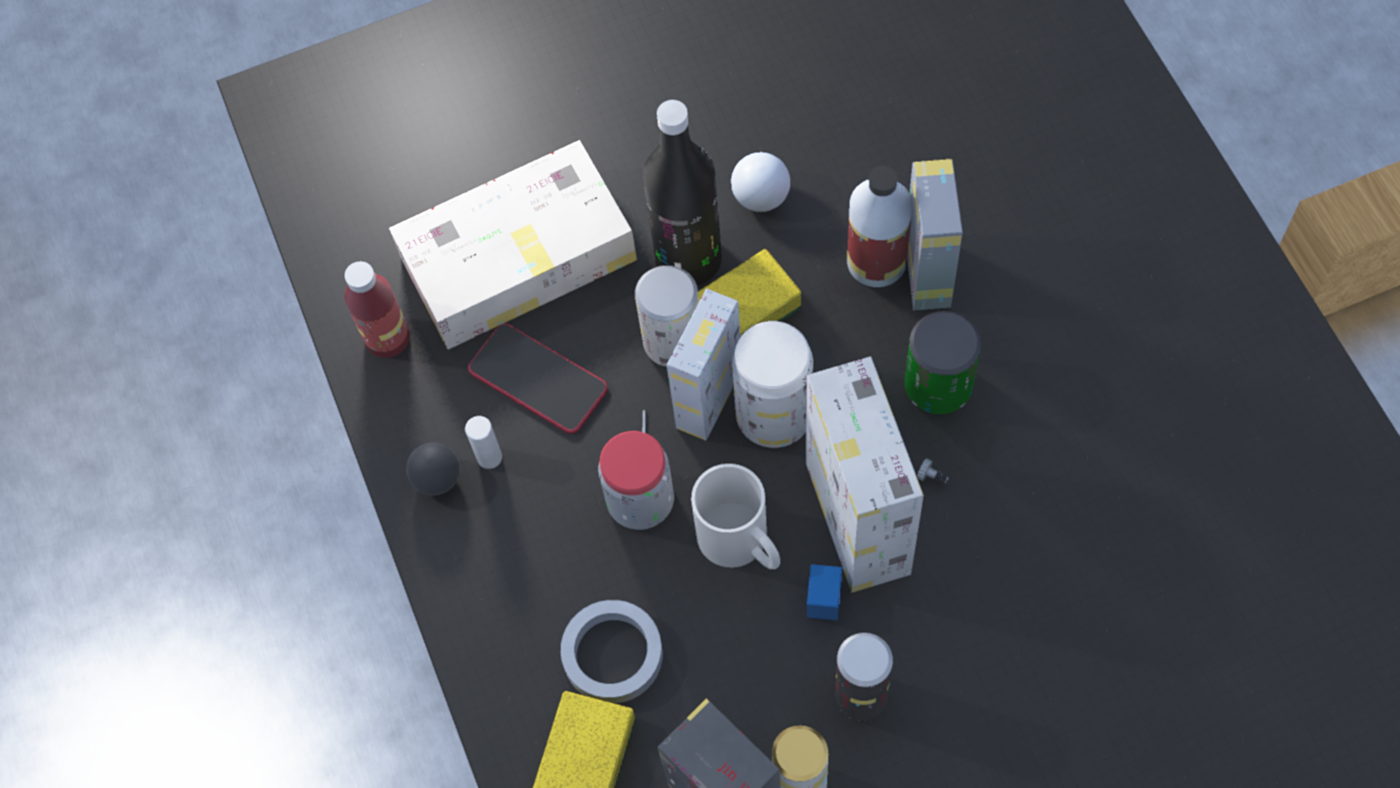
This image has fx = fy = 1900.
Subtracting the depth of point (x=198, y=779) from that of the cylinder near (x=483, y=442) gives -2.5 ft.
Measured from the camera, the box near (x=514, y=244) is 6.9 ft away.
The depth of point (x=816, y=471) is 6.5 ft.
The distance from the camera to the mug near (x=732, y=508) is 6.7 ft.
